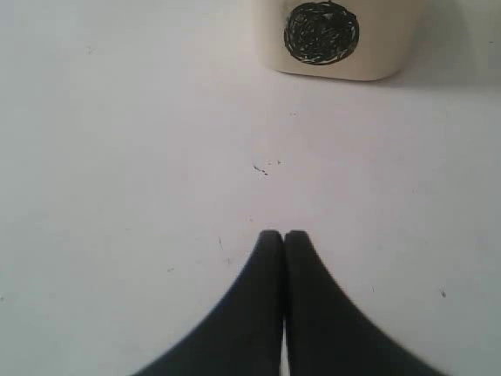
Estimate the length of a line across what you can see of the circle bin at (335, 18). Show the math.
Physical span ≈ 14.9 cm
Edges: (252, 18), (418, 18)
Span in the image = 418 − 252 = 166 px
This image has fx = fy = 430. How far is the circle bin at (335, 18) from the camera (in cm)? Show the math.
Distance from the camera = focal length × physical span ÷ span in the image = 430 × 14.9 ÷ 166 = 38.6 cm
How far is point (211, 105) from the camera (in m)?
0.395
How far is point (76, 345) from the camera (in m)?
0.231
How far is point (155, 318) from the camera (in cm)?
24.3
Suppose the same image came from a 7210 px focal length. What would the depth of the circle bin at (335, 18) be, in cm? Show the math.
Distance from the camera = focal length × physical span ÷ span in the image = 7210 × 14.9 ÷ 166 = 647.2 cm
